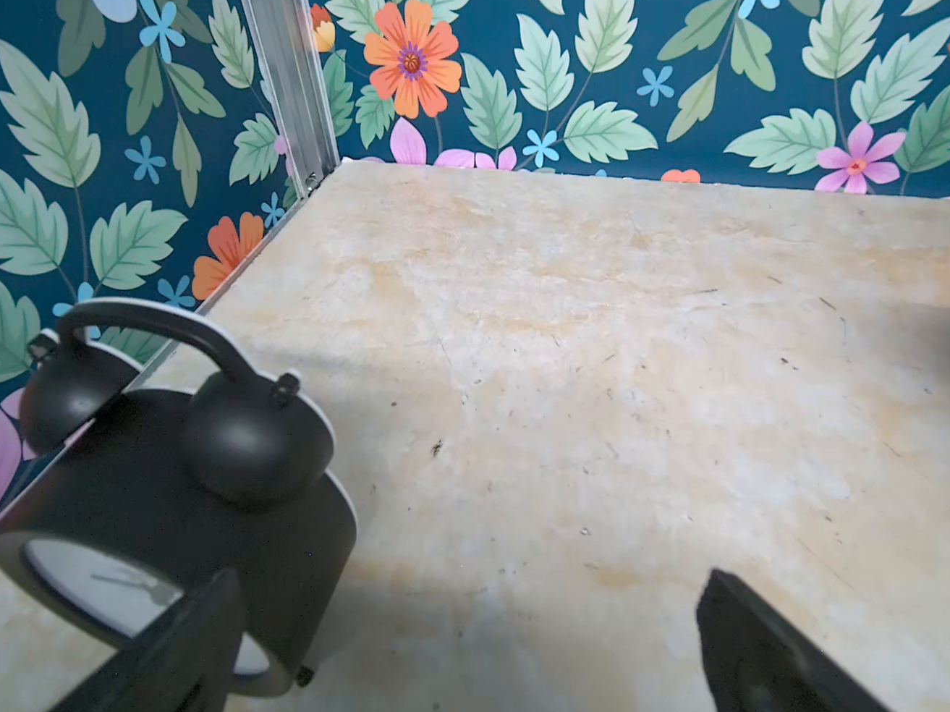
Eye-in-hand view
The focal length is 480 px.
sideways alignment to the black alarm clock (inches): 2.8 to the left
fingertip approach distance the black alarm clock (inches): 1.1
